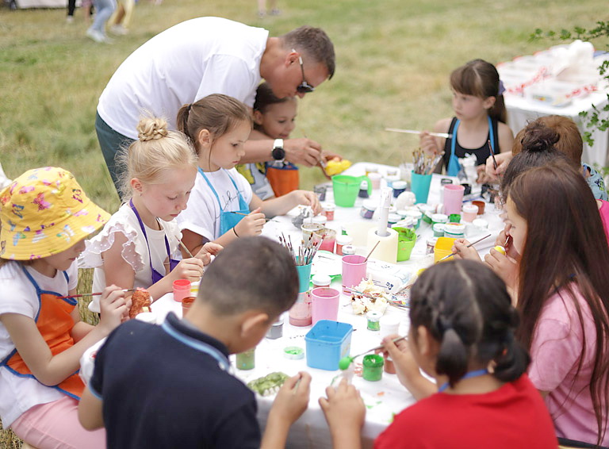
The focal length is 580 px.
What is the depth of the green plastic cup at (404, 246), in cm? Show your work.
Opposite edges: (401, 226), (405, 261)
Real size ≈ 15.4 cm
Size in pixels = √((405 - 401)² + (261 - 226)²) = 35 px
Distance = focal length × real size / size in pixels = 580 × 15.4 / 35 = 255.2 cm
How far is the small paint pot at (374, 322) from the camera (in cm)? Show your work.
Opposite edges: (373, 311), (373, 331)
Real size ≈ 6.8 cm
Size in pixels = 331 - 311 = 20 px
Distance = focal length × real size / size in pixels = 580 × 6.8 / 20 = 197.2 cm
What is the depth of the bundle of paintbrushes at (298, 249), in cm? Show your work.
Opposite edges: (278, 241), (322, 241)
Real size ≈ 16.5 cm
Size in pixels = 322 - 278 = 44 px
Distance = focal length × real size / size in pixels = 580 × 16.5 / 44 = 217.5 cm
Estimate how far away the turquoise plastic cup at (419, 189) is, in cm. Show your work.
Opposite edges: (423, 174), (417, 203)
Real size ≈ 16.9 cm
Size in pixels = √((423 - 417)² + (203 - 174)²) = 30 px
Distance = focal length × real size / size in pixels = 580 × 16.9 / 30 = 326.7 cm
